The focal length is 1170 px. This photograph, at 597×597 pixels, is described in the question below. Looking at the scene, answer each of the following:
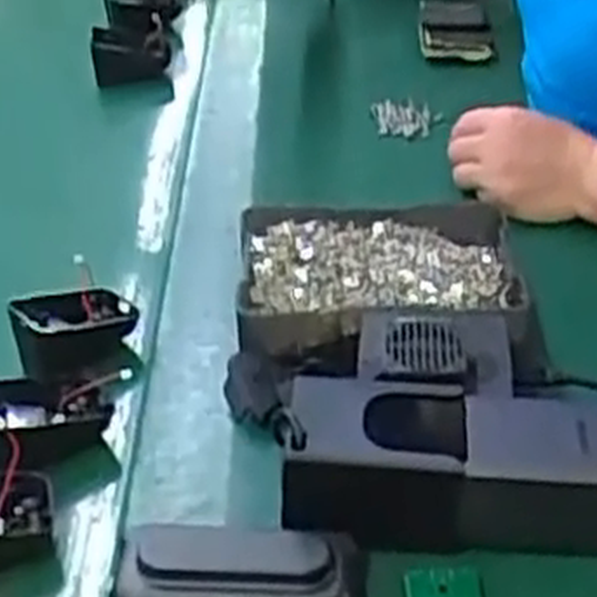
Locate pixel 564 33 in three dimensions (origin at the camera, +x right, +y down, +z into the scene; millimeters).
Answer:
(173, -173, 749)

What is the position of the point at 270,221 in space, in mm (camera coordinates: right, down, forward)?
(-17, -46, 710)

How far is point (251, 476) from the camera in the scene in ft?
2.02

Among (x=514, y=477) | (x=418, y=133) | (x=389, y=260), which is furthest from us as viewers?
(x=418, y=133)

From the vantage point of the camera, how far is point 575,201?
0.77m

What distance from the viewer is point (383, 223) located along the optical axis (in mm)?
710

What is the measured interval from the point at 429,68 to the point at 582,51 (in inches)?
11.31

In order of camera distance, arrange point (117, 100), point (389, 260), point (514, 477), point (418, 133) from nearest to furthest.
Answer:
point (514, 477), point (389, 260), point (418, 133), point (117, 100)

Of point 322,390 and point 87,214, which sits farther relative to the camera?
point 87,214

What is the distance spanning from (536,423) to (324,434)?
0.10m

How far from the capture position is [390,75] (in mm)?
1038

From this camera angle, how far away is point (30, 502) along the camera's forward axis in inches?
22.65

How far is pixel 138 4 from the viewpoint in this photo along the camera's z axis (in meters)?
1.05

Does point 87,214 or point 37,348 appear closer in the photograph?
point 37,348

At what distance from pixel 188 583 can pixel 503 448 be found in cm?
14.9

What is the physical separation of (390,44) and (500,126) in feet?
1.05

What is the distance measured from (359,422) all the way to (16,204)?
2.011 feet

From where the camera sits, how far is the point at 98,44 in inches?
38.61

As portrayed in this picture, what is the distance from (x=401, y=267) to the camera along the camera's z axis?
2.232 feet

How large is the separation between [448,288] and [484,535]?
168mm

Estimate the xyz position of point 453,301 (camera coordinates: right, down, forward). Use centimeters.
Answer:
(8.7, 0.2, 65.5)

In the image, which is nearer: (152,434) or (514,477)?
(514,477)

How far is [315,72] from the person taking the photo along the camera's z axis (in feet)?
3.31
